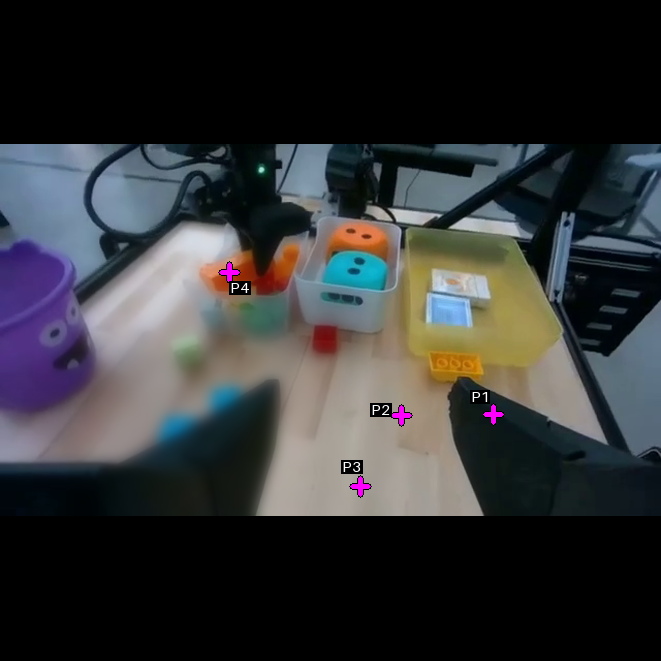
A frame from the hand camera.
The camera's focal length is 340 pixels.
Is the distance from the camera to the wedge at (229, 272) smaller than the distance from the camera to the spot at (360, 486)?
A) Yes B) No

B)

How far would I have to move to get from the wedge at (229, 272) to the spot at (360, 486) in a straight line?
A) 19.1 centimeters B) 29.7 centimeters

B)

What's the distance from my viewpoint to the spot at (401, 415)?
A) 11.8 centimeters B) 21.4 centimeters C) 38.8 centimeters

C)

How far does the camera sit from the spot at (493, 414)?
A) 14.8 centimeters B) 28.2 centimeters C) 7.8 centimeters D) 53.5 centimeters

C)

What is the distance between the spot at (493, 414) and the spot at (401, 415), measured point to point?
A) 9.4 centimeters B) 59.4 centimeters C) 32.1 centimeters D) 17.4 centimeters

C)

